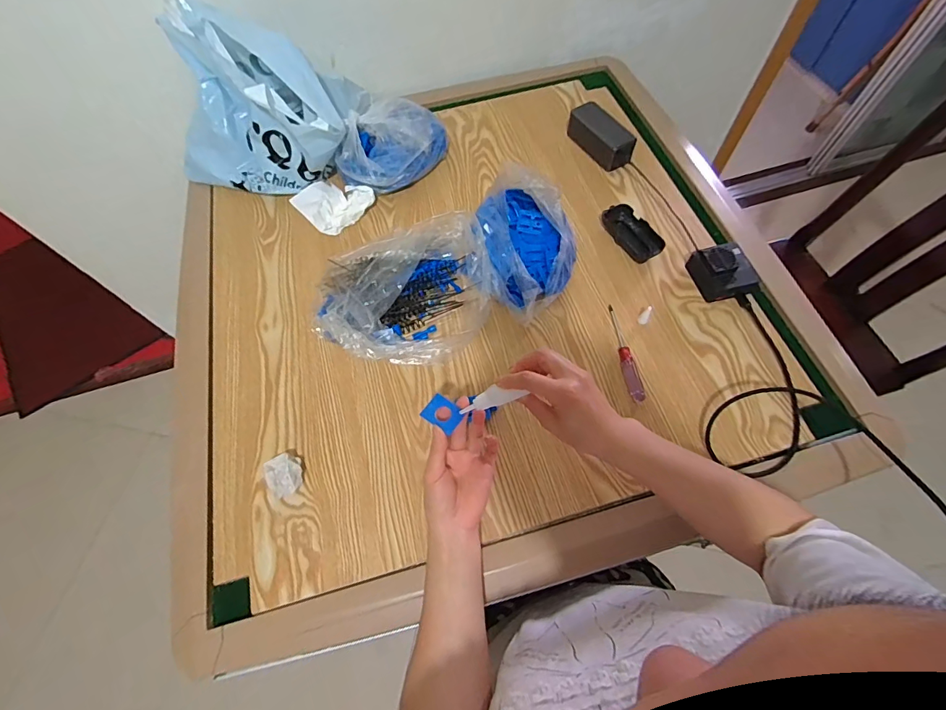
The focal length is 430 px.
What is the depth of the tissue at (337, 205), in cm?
73.1
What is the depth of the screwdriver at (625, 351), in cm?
60.2
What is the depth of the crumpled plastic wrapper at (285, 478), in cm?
53.6
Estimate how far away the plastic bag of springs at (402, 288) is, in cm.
63.0
